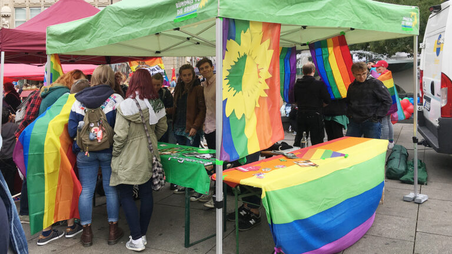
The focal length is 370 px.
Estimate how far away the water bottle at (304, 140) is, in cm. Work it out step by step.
Endpoints: (304, 131), (304, 147)
True size ≈ 21.0 cm
Size in the image = 147 - 131 = 16 px
Distance from the camera = focal length * true size / size in the image = 370 * 21.0 / 16 = 485.6 cm
